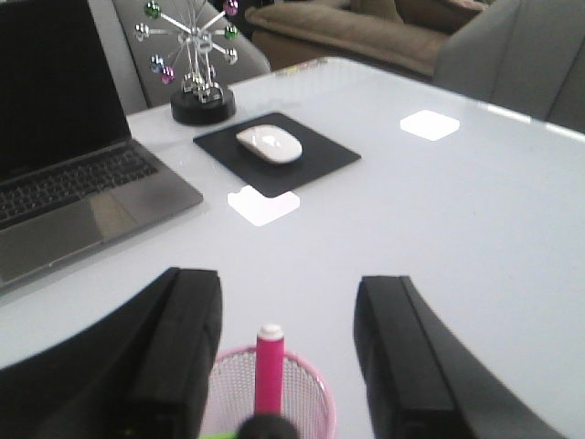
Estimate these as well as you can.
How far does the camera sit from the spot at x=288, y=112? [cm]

That's 74.7 centimetres.

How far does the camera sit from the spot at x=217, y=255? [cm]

That's 46.7 centimetres.

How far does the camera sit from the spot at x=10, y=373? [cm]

That's 6.9 centimetres.

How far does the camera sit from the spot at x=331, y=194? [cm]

That's 55.2 centimetres.

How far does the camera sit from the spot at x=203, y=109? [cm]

That's 69.6 centimetres.

